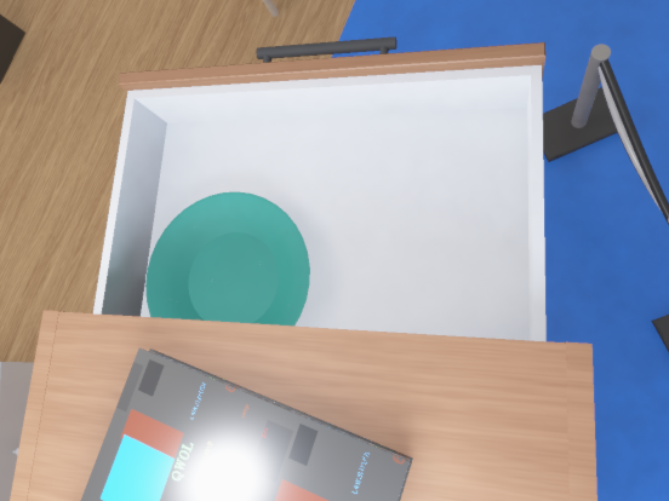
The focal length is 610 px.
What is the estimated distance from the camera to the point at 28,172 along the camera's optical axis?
90.28 inches

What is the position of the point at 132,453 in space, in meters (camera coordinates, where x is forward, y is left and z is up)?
(0.442, 0.144, -0.144)

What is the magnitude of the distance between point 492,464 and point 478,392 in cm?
4.3

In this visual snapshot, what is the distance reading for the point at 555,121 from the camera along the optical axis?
90.6 cm

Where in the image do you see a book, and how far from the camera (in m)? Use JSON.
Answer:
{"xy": [232, 482], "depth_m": 0.420}

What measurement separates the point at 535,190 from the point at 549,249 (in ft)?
1.537

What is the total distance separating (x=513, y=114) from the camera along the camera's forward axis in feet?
1.738

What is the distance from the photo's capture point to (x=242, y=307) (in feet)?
1.820

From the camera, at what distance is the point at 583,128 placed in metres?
0.895

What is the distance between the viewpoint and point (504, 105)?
0.527 metres

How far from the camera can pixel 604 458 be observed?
82.8cm

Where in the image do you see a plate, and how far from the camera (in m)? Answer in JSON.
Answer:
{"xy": [229, 264], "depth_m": 0.566}

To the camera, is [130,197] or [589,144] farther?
[589,144]

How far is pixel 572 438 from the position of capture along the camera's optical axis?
389 millimetres

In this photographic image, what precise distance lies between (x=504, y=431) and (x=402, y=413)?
6.5cm

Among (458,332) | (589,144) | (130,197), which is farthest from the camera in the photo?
(589,144)

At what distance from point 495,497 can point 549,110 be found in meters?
0.669

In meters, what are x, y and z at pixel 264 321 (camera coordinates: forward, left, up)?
(0.544, 0.062, -0.062)
